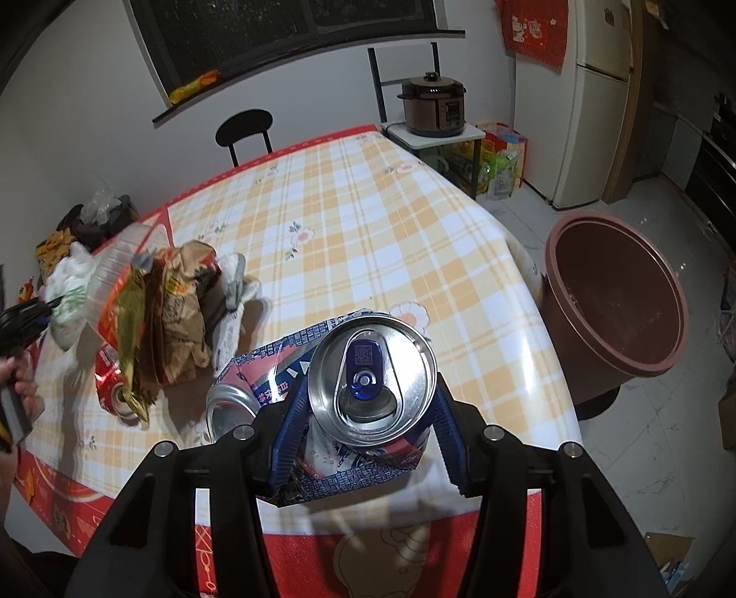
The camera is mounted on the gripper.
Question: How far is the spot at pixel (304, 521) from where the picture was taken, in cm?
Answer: 16.3 centimetres

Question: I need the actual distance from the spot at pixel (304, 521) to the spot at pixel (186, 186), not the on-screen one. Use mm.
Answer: 1524 millimetres

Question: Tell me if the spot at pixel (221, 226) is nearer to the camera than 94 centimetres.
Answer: Yes

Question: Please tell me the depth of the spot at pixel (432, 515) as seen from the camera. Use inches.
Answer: 6.0 inches

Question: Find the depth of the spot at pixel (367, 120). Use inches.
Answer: 48.3 inches

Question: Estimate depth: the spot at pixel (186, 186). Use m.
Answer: 1.144 metres

